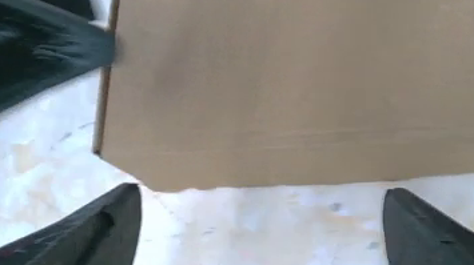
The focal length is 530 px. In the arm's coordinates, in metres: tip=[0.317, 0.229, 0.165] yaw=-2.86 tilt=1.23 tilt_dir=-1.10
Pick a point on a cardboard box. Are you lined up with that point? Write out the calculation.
Cardboard box: pixel (357, 0)
Where the gripper would land if lowered straight down: (390, 251)
Gap right in the image: about 0.009 m (measured in the arm's xy plane; from this camera angle, the point appears left of the landing spot)
Gap up in the image: about 0.113 m
Image right, in the arm's axes = (cos(yaw), sin(yaw)) = (cos(-2.86), sin(-2.86)) = (-0.961, -0.278)
Image up, in the arm's axes = (-sin(yaw), cos(yaw)) = (0.278, -0.961)
Move = gap right * image right + gap up * image up = 0.009 * (-0.961, -0.278) + 0.113 * (0.278, -0.961) = (0.023, -0.111) m
New position = tip + move = (0.317, 0.229) + (0.023, -0.111) = (0.340, 0.118) m
Distance to move = sqrt(0.023^2 + (-0.111)^2) = 0.113 m
Lined up (within 0.02 m)? 0.113 >= 0.02, so no
